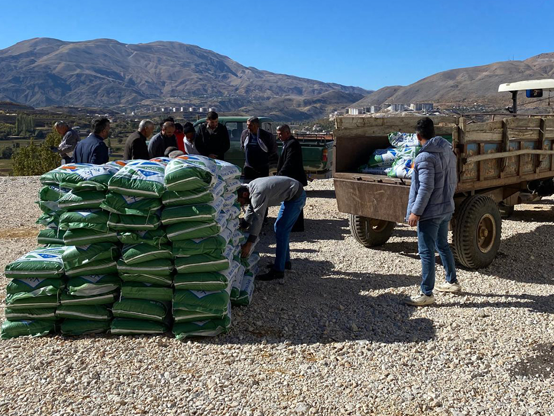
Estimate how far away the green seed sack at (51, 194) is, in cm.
457.8
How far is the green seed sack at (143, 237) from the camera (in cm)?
406.2
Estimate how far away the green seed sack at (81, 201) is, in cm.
416.0
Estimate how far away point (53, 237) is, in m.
4.58
